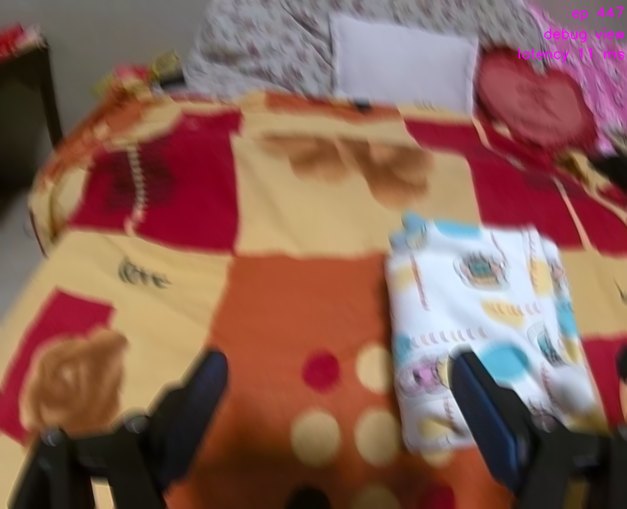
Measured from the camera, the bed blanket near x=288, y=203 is 312 mm away.
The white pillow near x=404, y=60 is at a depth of 689 mm.
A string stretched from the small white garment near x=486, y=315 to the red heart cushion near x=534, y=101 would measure 838 mm.
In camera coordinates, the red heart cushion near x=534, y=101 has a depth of 670 mm.
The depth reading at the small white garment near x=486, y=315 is 169 mm.
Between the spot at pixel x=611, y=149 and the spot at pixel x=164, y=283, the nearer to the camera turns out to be the spot at pixel x=164, y=283.
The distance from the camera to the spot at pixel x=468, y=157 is 321 mm.
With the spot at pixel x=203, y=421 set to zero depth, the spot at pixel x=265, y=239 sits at 219 mm.
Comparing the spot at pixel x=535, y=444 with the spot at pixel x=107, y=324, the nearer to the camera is the spot at pixel x=535, y=444.
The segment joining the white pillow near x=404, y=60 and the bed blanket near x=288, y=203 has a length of 625 mm.
